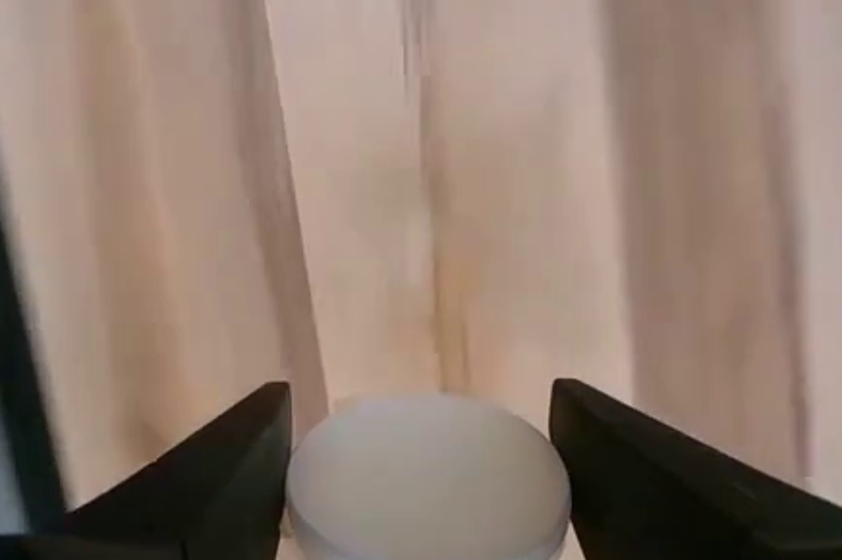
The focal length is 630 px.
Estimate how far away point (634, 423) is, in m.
0.086
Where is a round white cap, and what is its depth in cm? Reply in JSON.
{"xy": [429, 489], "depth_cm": 8.9}
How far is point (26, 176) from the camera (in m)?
0.189
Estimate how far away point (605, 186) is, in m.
0.165
